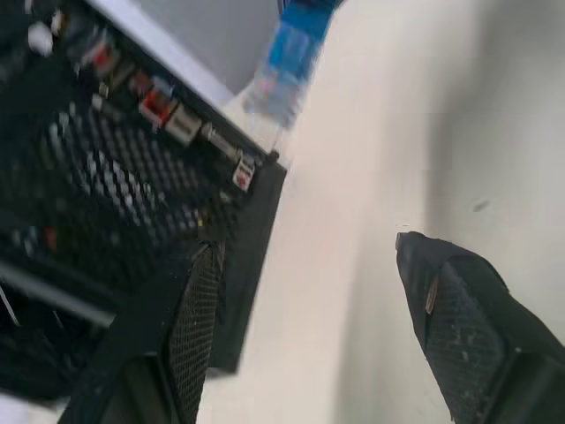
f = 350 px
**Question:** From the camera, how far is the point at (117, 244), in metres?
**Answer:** About 0.187 m.

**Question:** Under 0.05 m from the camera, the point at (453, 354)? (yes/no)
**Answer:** No.

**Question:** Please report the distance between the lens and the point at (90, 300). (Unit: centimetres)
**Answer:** About 16.6 cm.

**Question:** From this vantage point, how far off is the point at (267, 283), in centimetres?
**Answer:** About 24.2 cm.

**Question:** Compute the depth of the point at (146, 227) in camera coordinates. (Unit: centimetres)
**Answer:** About 20.3 cm.

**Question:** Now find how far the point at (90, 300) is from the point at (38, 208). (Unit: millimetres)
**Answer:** About 52 mm.

